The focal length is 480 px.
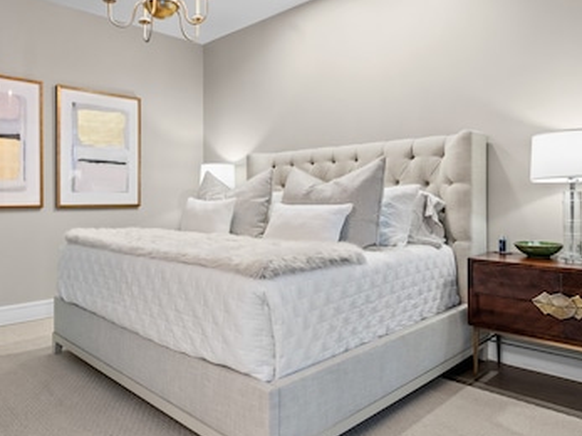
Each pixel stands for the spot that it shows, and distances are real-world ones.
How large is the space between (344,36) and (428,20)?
711mm

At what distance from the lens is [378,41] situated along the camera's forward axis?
384 cm

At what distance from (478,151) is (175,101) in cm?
309

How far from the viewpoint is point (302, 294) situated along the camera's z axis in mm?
1894

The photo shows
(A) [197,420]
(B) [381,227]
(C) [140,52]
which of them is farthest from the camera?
(C) [140,52]

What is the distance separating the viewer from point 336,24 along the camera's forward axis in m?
4.08

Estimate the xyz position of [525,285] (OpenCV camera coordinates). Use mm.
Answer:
(1203, 349, 2773)

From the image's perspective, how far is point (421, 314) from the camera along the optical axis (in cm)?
274

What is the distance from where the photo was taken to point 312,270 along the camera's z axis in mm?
1992

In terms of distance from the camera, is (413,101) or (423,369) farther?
(413,101)

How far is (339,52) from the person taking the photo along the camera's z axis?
409 centimetres

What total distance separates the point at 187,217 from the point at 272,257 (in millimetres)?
1809

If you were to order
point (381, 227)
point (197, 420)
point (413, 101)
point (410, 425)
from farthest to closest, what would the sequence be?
point (413, 101), point (381, 227), point (410, 425), point (197, 420)

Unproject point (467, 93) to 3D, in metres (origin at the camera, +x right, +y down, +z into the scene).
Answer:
(1.16, -0.86, 3.45)

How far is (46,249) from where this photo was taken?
13.0 ft

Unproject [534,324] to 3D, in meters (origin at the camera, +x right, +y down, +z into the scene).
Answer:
(1.24, 0.55, 2.77)

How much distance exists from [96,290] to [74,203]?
1868mm

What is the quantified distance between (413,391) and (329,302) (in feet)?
3.18

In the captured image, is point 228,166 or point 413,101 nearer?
point 413,101

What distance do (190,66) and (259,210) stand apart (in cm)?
256

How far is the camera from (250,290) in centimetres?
175

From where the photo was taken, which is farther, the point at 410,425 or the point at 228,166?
the point at 228,166

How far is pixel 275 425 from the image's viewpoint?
171cm
